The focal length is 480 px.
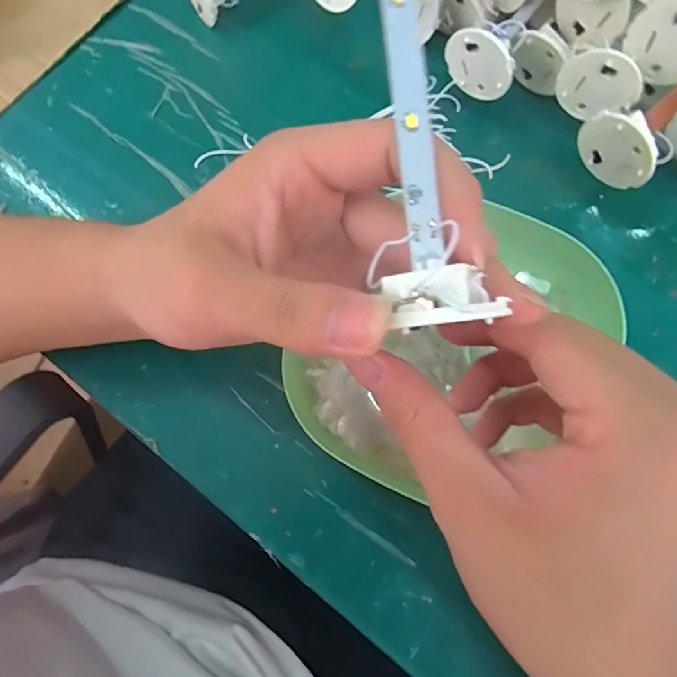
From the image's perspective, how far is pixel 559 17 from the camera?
255 mm

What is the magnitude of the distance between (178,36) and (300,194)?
24.5 cm

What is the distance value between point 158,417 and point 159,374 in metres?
0.023

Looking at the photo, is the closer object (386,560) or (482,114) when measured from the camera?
(386,560)

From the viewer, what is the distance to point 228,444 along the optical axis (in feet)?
0.780

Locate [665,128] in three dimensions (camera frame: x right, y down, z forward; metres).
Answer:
(0.164, -0.105, 0.238)

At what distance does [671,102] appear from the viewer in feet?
0.739

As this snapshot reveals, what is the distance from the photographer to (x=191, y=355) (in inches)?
9.91

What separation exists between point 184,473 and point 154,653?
180 millimetres

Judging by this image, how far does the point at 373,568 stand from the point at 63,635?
0.736ft

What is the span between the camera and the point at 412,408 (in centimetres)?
14.3

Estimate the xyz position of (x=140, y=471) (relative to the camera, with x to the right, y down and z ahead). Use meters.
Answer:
(-0.177, 0.119, 0.425)

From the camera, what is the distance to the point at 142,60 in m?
0.306

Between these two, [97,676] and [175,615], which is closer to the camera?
[97,676]

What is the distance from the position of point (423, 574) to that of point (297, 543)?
0.196 ft

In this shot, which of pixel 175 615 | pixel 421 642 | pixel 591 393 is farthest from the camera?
pixel 175 615

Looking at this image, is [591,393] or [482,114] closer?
[591,393]

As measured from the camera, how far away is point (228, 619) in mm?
354

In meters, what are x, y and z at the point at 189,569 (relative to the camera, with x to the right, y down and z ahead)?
(-0.135, 0.210, 0.433)

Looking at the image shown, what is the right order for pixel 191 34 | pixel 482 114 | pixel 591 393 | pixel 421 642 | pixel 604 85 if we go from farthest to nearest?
pixel 191 34 > pixel 482 114 > pixel 604 85 > pixel 421 642 > pixel 591 393

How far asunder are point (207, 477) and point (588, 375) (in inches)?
7.06

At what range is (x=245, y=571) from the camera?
0.450 meters

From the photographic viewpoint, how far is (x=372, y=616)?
215 mm
